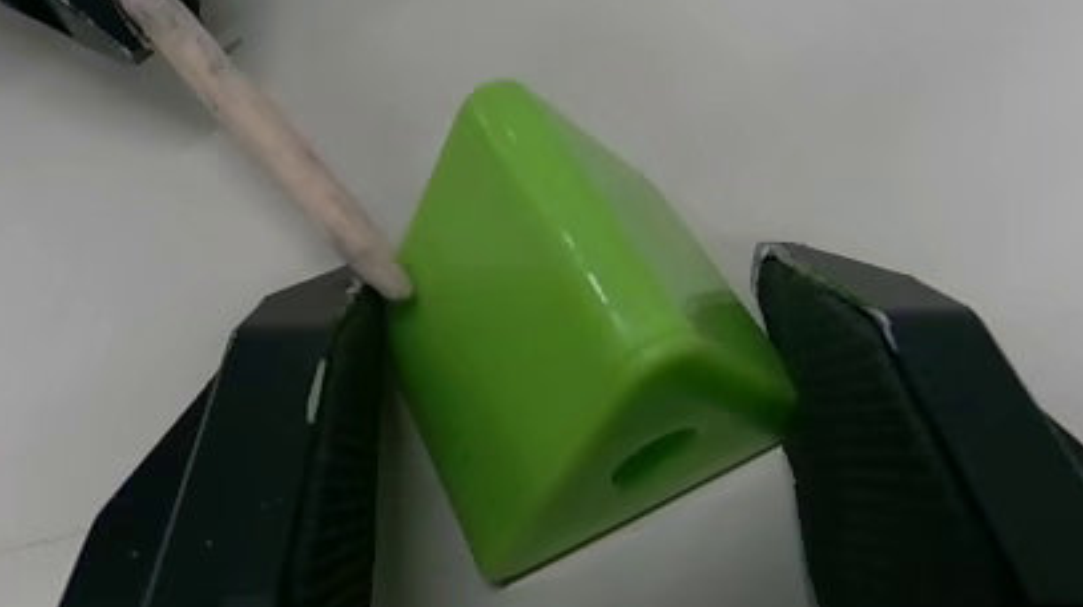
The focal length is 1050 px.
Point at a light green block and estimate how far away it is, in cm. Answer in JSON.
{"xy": [565, 331], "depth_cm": 7.5}
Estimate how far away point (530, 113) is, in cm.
8.6
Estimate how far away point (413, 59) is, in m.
0.12
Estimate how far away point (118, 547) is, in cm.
6.3
